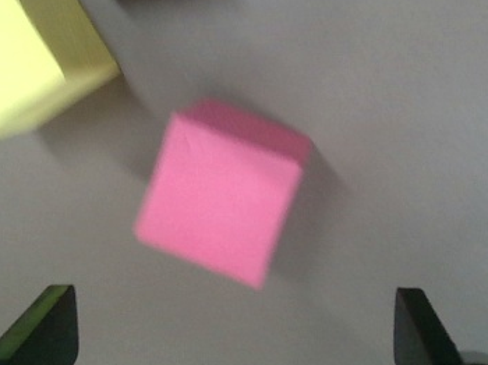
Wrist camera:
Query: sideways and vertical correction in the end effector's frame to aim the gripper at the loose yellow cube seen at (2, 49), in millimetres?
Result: Left 107 mm, then up 84 mm.
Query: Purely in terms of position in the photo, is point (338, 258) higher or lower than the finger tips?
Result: Higher.
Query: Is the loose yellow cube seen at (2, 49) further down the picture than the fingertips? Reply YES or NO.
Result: NO.
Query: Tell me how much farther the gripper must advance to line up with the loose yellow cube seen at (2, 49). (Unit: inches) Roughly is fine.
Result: 3 in.
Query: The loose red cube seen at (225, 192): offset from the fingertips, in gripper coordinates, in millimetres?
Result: Left 9 mm, then up 21 mm, then forward 72 mm.
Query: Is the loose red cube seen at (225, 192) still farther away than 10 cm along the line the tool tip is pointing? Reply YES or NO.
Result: NO.
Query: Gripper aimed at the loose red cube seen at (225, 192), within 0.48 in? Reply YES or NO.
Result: NO.
